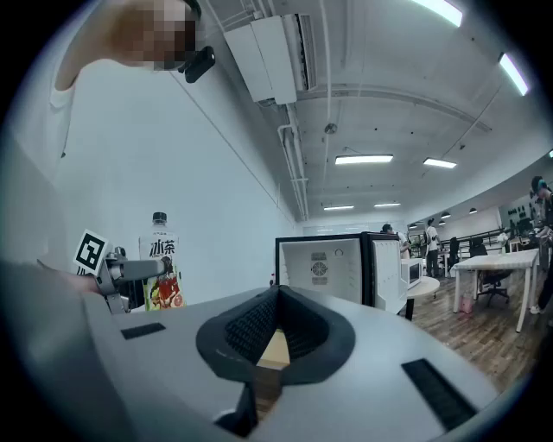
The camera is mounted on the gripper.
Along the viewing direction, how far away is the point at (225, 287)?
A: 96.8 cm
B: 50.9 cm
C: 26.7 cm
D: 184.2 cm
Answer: A
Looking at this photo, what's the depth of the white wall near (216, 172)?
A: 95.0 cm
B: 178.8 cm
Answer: A
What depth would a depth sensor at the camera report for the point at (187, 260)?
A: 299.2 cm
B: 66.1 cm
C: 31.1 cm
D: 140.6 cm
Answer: B
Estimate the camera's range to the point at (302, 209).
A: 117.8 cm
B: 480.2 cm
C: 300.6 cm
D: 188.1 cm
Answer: B
